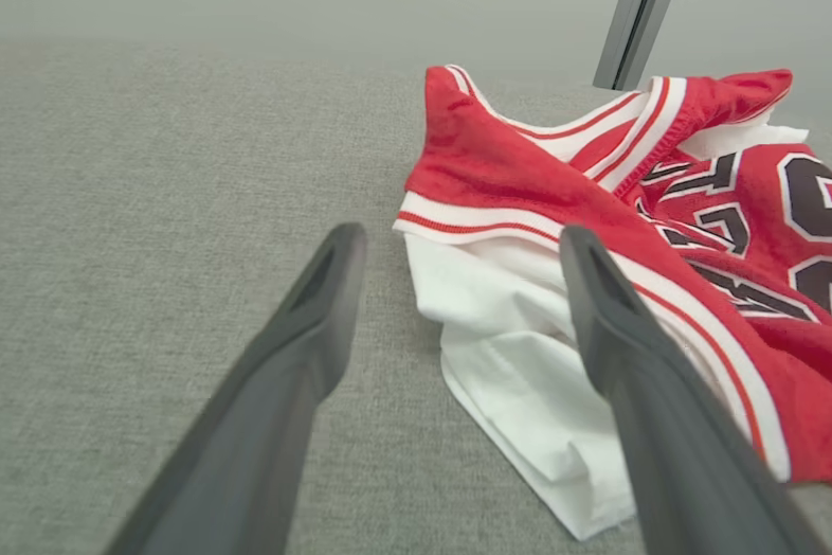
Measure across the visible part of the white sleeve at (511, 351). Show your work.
Actual span ≈ 9.2 cm
Edges: (474, 242), (575, 537)
Span in pixels = √((575 − 474)² + (537 − 242)²) = 312 px
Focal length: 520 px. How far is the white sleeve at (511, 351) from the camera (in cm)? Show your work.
Distance = focal length × actual span / span in pixels = 520 × 9.2 / 312 = 15.3 cm
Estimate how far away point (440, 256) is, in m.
0.173
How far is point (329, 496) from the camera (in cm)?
14.1
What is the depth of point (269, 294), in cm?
18.8
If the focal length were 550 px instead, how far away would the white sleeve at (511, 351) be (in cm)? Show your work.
Distance = focal length × actual span / span in pixels = 550 × 9.2 / 312 = 16.2 cm
